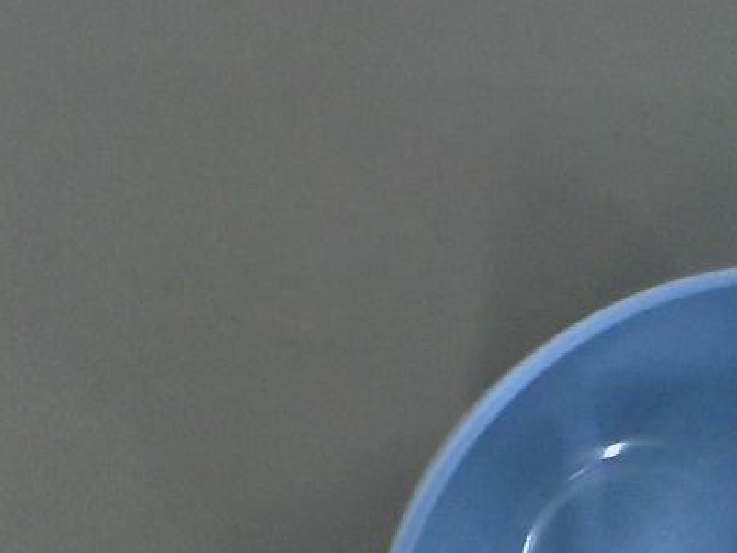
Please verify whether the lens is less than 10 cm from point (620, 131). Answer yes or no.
No.
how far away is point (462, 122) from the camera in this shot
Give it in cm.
21.7 cm.
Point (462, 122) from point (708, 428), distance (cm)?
9.6 cm.
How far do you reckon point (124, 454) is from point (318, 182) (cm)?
8.1 cm.
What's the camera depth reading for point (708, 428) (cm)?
21.2 cm.
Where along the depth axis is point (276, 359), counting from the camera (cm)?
21.1 cm.
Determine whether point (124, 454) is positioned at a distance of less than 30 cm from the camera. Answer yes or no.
Yes.
